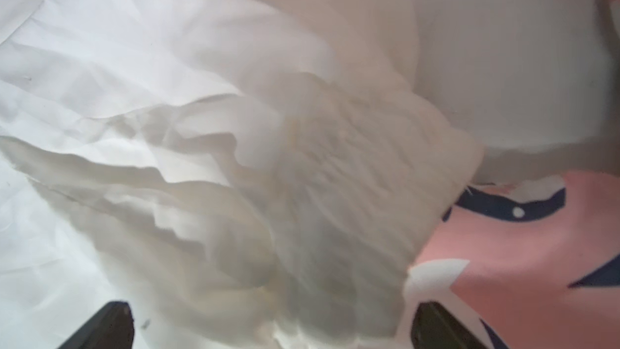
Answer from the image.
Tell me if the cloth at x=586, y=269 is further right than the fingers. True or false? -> true
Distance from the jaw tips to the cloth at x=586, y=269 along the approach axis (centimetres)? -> 3.3
